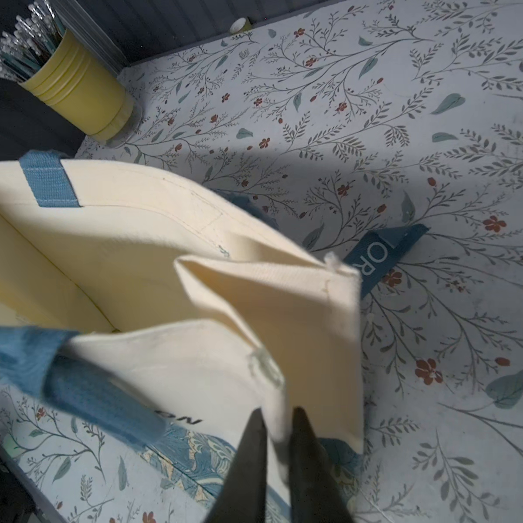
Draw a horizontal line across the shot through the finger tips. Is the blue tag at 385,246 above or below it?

above

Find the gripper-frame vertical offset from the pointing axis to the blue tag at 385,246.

2.6 centimeters down

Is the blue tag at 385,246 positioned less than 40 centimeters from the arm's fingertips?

yes

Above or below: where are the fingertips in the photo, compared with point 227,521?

above

